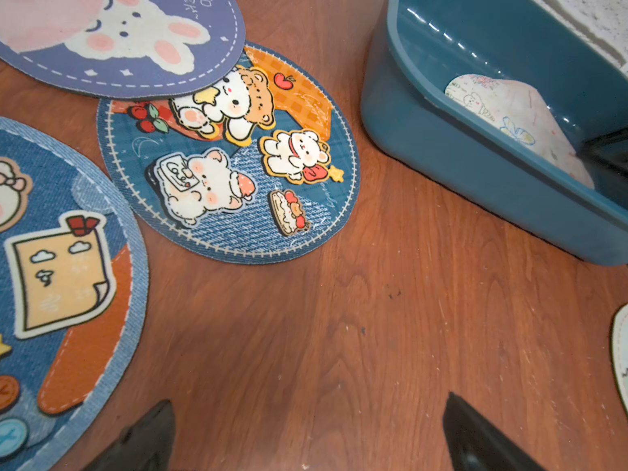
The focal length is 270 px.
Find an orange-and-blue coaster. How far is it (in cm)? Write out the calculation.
Pixel: (232, 163)
Endpoints: (131, 206), (346, 121)
Span in the image = √((346 − 131)² + (206 − 121)²) = 231 px
Physical span ≈ 17.2 cm
Depth = focal length × physical span / span in the image = 270 × 17.2 / 231 = 20.1 cm
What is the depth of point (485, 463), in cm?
7.2
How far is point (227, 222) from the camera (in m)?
0.170
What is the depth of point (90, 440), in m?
0.119
